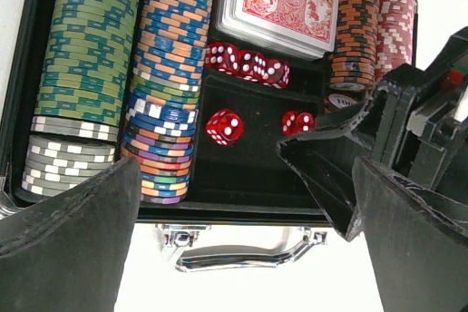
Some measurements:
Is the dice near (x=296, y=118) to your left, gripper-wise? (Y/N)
N
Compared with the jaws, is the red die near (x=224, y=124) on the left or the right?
left
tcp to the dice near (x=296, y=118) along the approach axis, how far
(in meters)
~0.101 m
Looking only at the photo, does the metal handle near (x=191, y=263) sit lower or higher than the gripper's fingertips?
lower
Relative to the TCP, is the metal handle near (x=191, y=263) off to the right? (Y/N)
N
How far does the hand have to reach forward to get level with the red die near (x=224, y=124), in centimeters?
~7.7 cm
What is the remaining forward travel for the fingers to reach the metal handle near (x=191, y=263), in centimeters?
~0.6 cm
